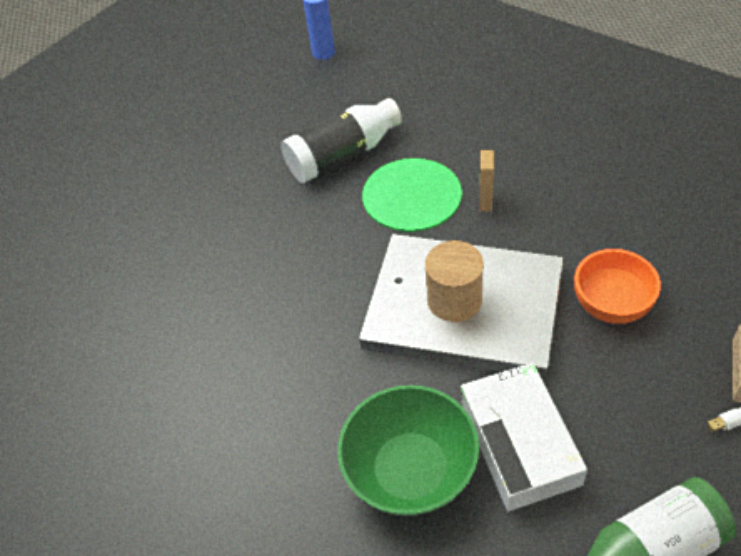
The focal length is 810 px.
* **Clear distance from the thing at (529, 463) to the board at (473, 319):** 0.5 centimetres
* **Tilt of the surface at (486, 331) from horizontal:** 0 degrees
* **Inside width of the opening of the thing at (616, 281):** 7.1 centimetres
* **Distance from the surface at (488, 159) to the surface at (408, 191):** 10.0 centimetres
